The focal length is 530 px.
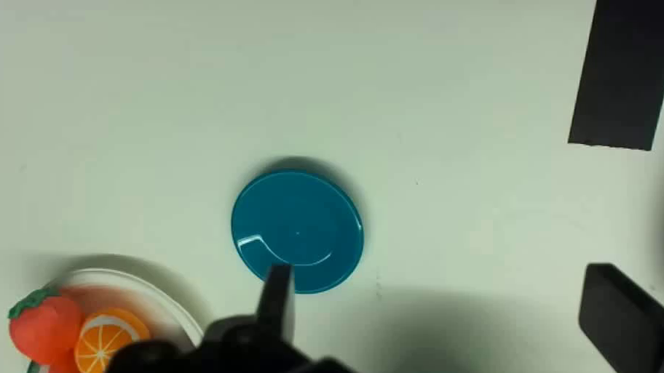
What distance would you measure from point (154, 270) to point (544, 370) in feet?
1.017

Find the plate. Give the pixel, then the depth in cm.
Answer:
(159, 309), 43.3 cm

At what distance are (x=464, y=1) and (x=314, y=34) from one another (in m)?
0.096

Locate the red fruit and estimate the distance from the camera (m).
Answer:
(46, 330), 0.392 m

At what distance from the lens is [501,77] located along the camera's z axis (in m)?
0.342

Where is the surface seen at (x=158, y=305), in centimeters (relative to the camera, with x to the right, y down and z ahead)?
(-14.2, 9.7, 43.2)

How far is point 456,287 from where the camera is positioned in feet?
1.256

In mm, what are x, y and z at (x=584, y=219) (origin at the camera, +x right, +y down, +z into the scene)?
(168, 22, 355)

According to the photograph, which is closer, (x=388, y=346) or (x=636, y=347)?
(x=636, y=347)

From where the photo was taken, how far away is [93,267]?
1.433ft

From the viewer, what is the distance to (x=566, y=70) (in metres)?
0.334

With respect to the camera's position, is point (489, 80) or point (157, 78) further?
point (157, 78)

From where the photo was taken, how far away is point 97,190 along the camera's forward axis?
418 mm

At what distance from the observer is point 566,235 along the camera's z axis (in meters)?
0.359

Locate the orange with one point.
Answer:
(112, 337)

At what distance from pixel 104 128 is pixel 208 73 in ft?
0.312

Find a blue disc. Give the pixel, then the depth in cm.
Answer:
(298, 224), 38.8 cm

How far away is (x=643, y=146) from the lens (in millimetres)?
337

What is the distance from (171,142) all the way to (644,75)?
1.039 feet

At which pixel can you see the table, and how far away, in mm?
(431,97), 353 mm

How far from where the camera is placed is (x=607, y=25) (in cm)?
32.4

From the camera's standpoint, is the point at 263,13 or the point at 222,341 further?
the point at 263,13
